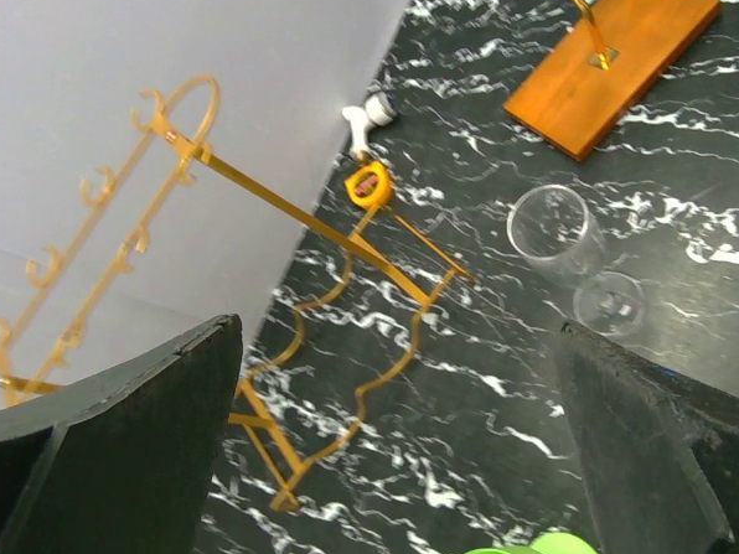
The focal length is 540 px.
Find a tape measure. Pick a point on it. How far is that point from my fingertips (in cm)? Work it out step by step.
Where the fingertips would meet: pixel (394, 328), depth ≈ 14.9 cm
Tape measure: pixel (371, 187), depth ≈ 71.5 cm
Ahead = object depth - fingertip depth = 71.5 - 14.9 = 56.6 cm
Right of the fingertips ≈ -4.0 cm
Down from the fingertips ≈ -11.9 cm
Distance = √(ahead² + right² + down²) = √(56.6² + (-4.0)² + (-11.9)²) = 58.0 cm
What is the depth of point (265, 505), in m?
0.65
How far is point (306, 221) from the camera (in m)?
0.51
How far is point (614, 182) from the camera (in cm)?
55.9
